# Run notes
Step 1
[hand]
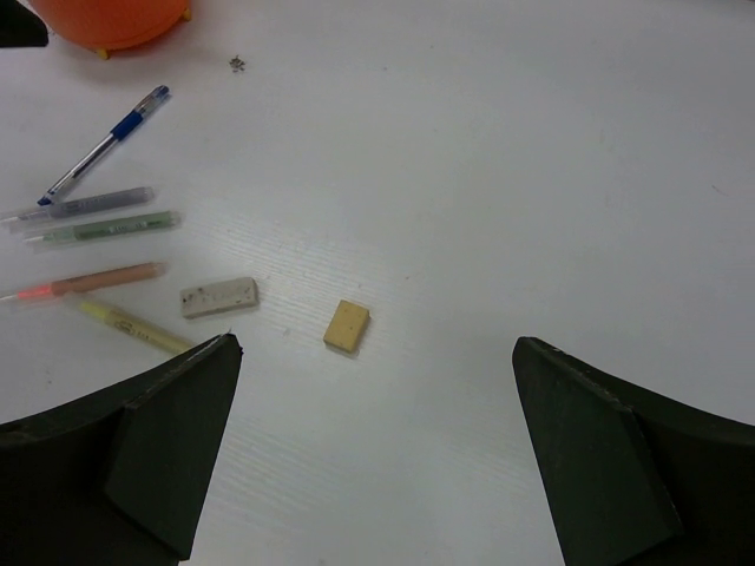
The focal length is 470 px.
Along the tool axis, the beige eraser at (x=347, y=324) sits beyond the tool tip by 4.2 in.
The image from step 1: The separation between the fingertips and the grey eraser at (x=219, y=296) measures 8.5 in.
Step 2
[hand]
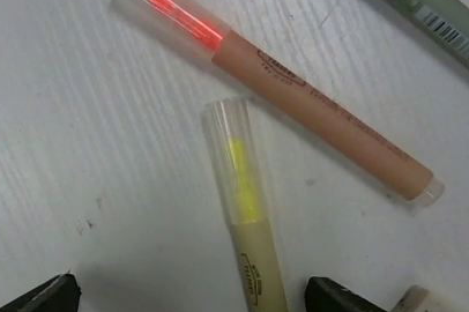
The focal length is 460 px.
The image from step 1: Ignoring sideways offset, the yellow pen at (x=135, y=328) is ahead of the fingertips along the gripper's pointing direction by 4.2 in.
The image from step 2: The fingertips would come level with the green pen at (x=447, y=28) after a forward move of 1.9 in.
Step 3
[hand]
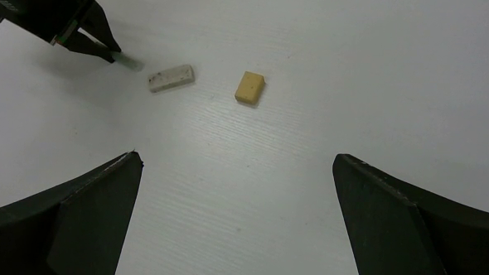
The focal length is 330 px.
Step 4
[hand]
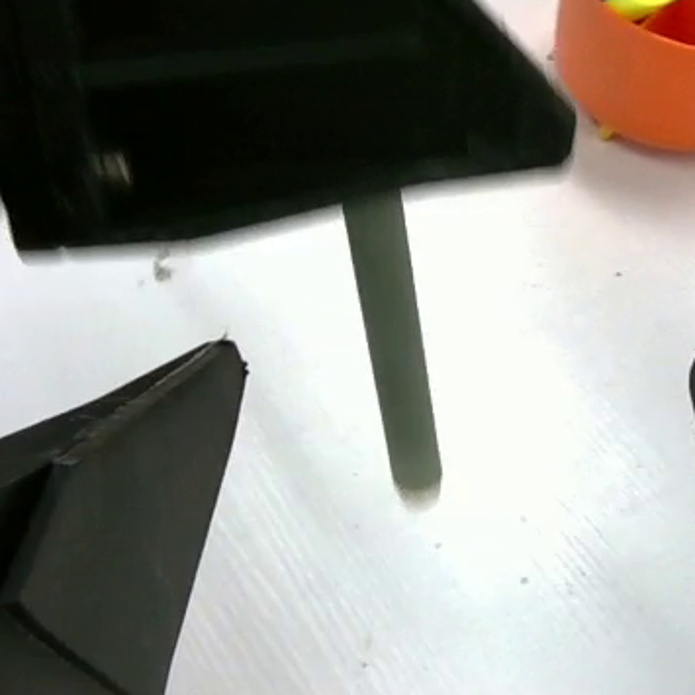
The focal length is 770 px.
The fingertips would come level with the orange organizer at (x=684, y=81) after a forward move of 9.4 in.
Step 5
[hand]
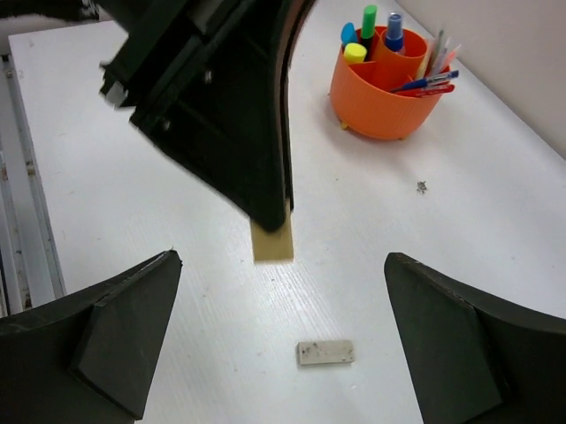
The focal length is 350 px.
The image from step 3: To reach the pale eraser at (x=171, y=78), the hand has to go left.
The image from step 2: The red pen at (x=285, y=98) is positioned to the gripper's right.
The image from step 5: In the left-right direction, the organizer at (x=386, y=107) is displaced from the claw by 5.1 in right.
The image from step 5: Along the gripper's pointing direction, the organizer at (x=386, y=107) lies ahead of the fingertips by 11.8 in.
